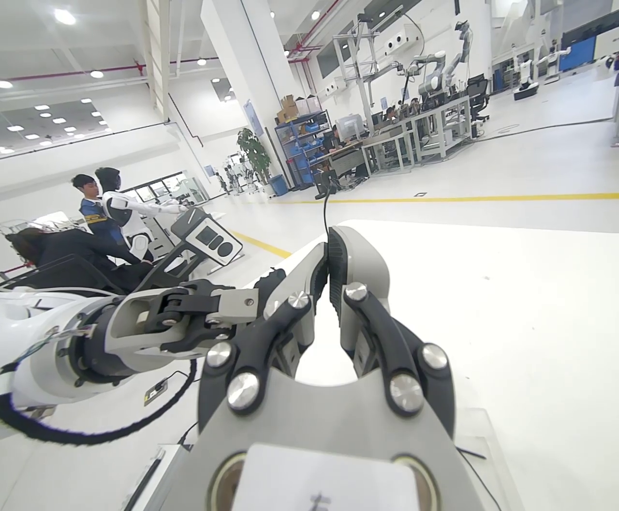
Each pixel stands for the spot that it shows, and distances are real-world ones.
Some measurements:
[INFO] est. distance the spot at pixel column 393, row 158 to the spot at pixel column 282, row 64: 2866 millimeters
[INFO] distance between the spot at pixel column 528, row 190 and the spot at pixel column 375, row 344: 2625 millimeters
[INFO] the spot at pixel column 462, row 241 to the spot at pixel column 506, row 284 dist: 149 millimeters
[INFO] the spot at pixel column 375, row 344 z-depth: 73 millimeters
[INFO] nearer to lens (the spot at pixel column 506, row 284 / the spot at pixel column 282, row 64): the spot at pixel column 506, row 284
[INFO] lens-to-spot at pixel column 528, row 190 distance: 1938 millimeters
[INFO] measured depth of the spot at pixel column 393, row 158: 4376 millimeters
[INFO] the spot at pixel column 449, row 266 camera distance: 419 millimeters
